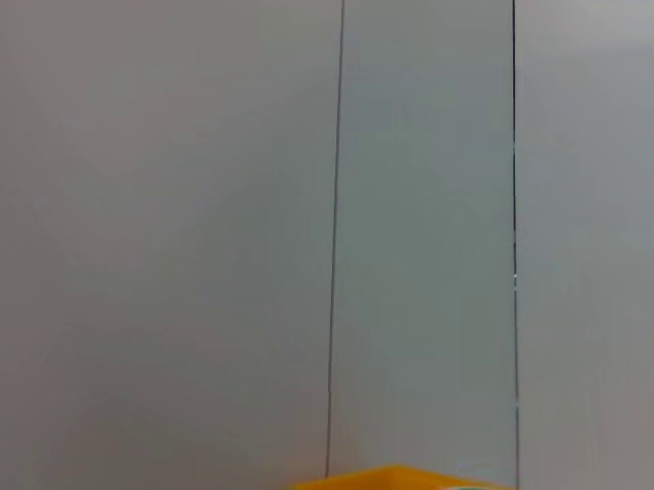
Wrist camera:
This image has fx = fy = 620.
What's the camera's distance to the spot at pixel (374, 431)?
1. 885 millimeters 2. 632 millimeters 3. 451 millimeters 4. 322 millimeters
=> 2.
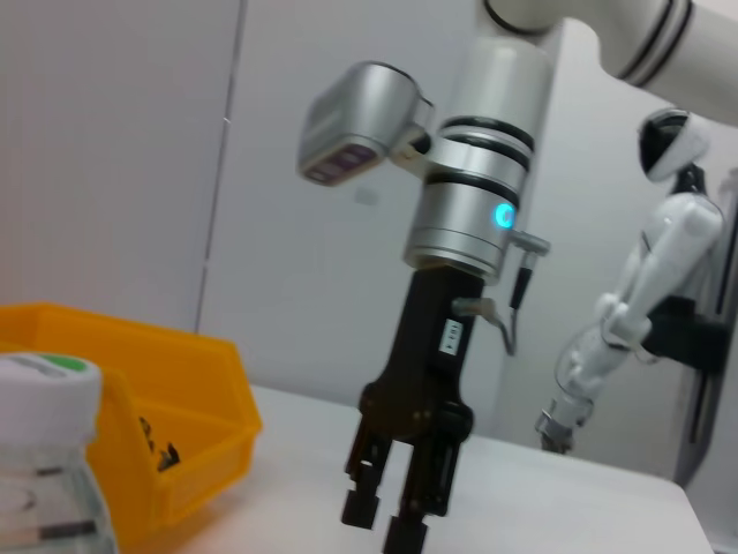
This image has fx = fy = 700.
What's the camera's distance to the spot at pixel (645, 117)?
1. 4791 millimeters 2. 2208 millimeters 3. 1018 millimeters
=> 2.
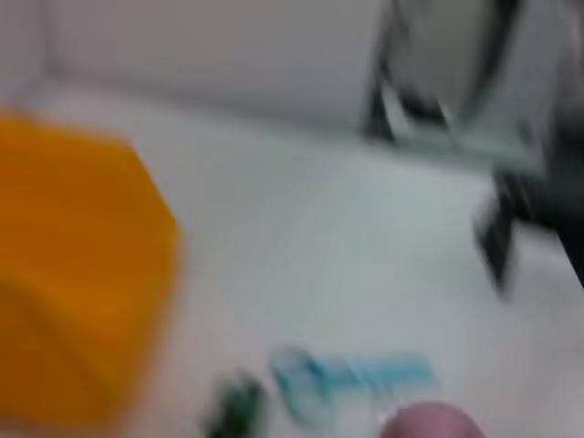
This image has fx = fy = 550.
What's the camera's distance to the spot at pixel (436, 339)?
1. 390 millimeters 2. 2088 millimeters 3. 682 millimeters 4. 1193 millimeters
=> 1.
